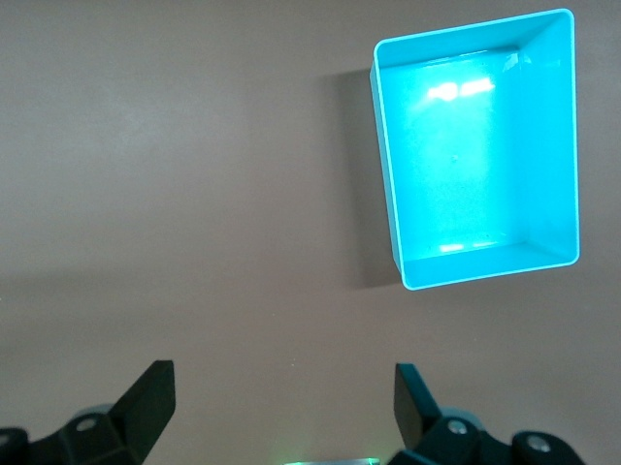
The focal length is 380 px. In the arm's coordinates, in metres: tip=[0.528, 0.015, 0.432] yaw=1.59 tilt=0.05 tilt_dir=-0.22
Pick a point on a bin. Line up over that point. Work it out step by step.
Bin: pixel (387, 194)
Where the gripper would land: (306, 225)
Gap right in the image ≈ 0.121 m
Gap up in the image ≈ 0.051 m
Image right, in the arm's axes = (cos(yaw), sin(yaw)) = (cos(1.59), sin(1.59)) = (-0.019, 1.000)
Image up, in the arm's axes = (-sin(yaw), cos(yaw)) = (-1.000, -0.019)
Move = gap right × image right + gap up × image up = 0.121 × (-0.019, 1.000) + 0.051 × (-1.000, -0.019) = (-0.053, 0.120) m
Goal = tip + move = (0.528, 0.015) + (-0.053, 0.120) = (0.475, 0.135) m
Length of the move = √((-0.053)² + 0.120²) = 0.131 m
Lined up before the move (within 0.02 m)? 0.131 ≥ 0.02, so no
